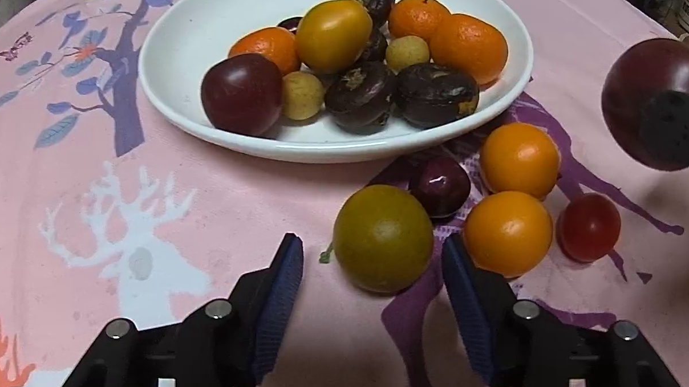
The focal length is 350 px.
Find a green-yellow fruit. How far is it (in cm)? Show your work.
Location: (383, 237)
Endpoints: (349, 197), (415, 281)
Size in pixels = √((415 - 349)² + (281 - 197)²) = 107 px
True size ≈ 3.8 cm
Depth = focal length · true size / size in pixels = 350 · 3.8 / 107 = 12.4 cm
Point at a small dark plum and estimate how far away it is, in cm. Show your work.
Location: (440, 186)
Endpoints: (420, 160), (459, 208)
Size in pixels = √((459 - 420)² + (208 - 160)²) = 62 px
True size ≈ 2.6 cm
Depth = focal length · true size / size in pixels = 350 · 2.6 / 62 = 14.7 cm
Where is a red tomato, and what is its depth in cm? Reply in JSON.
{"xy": [588, 226], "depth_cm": 12.6}
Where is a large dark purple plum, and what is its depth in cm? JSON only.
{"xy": [655, 89], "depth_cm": 6.7}
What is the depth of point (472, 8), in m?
0.254
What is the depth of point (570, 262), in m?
0.138
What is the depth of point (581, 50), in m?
0.256
